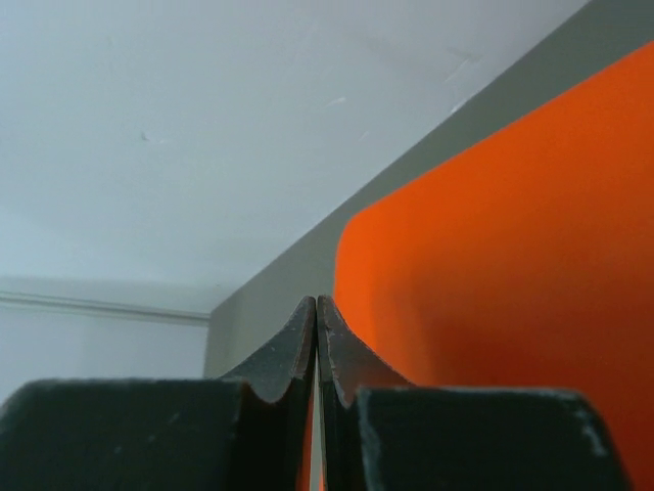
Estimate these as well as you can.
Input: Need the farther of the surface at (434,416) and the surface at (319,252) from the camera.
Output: The surface at (319,252).
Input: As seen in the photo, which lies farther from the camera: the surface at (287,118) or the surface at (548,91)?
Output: The surface at (287,118).
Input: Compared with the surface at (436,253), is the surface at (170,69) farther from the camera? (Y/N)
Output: Y.
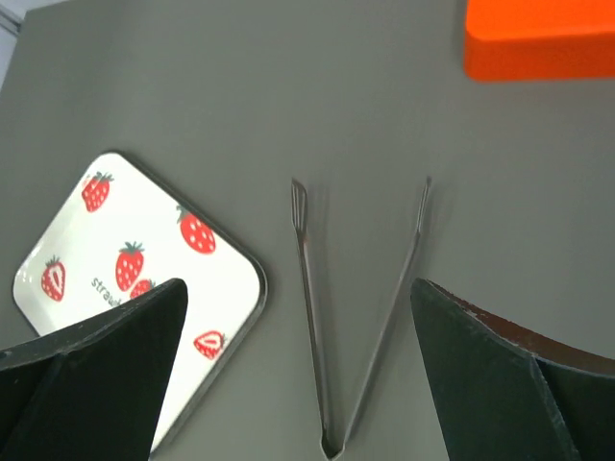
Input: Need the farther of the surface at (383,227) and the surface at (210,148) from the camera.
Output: The surface at (210,148).
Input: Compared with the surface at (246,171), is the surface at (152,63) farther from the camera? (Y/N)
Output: Y.
